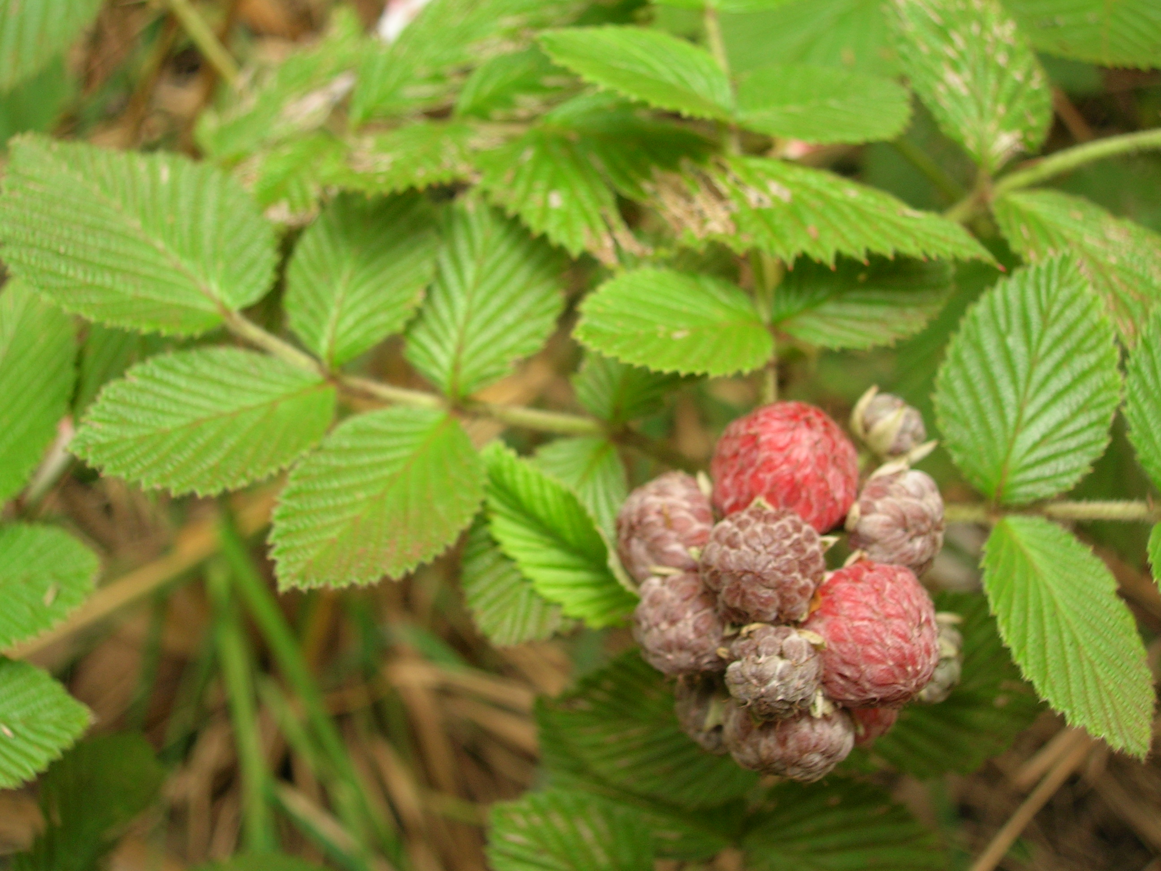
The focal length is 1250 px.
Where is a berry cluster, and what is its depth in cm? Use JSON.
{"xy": [780, 595], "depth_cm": 9.8}
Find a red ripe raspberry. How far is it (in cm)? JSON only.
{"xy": [786, 463], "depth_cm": 10.5}
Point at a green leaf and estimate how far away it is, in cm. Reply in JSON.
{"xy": [803, 215], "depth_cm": 11.8}
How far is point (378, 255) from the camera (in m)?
0.130
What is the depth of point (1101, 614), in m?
0.105
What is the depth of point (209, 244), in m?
0.127
